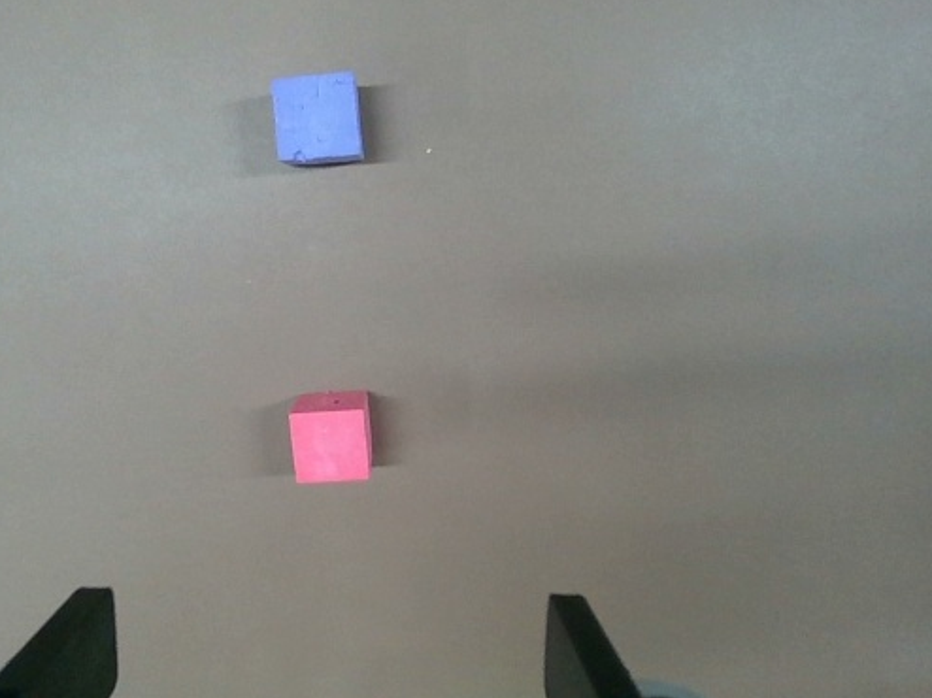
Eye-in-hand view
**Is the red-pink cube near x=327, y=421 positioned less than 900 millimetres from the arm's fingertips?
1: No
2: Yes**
2

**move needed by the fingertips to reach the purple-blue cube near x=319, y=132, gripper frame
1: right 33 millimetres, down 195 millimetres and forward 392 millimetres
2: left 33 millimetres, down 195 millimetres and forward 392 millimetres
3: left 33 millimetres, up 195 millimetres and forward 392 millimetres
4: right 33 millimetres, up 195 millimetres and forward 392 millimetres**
3

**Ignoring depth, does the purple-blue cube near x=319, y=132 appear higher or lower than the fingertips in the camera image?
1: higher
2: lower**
1

